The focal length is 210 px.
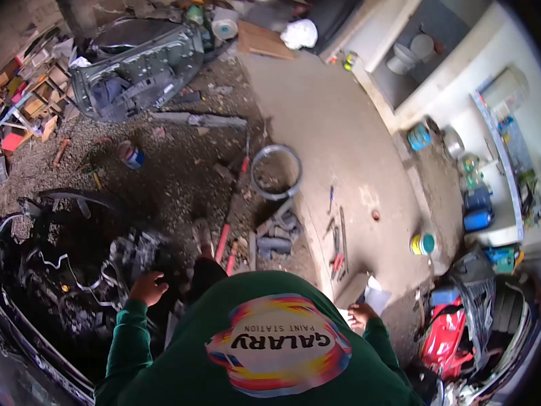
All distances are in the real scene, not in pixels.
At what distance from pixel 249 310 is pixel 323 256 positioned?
123.4 centimetres

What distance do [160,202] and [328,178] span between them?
1.280 metres

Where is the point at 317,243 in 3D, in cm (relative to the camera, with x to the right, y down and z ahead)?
(33.1, 28.5, 142.1)

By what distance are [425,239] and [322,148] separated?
118.0 cm

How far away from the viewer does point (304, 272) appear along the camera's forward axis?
4.652ft

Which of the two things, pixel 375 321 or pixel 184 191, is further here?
pixel 184 191

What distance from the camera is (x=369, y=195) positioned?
1.605 meters

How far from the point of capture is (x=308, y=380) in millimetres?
156

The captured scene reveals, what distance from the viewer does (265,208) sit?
4.900ft

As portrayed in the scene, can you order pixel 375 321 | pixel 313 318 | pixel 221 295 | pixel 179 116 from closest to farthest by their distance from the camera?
pixel 313 318 < pixel 221 295 < pixel 375 321 < pixel 179 116

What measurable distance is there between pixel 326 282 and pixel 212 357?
1333mm

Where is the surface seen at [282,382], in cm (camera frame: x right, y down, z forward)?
(1.8, 18.2, 15.3)

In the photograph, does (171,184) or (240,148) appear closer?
(171,184)

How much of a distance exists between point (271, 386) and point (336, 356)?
0.291ft

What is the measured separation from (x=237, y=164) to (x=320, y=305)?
4.450ft

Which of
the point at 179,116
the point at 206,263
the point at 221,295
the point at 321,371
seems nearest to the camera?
the point at 321,371

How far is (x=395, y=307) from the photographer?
4.776 feet

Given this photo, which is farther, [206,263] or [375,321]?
[206,263]

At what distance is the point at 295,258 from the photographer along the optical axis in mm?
1439

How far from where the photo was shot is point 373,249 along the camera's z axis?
4.869 ft

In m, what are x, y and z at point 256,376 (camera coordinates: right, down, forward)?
(-0.010, 0.178, 0.158)

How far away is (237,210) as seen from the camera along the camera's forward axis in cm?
146.5

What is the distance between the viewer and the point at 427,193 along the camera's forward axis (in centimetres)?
157.8
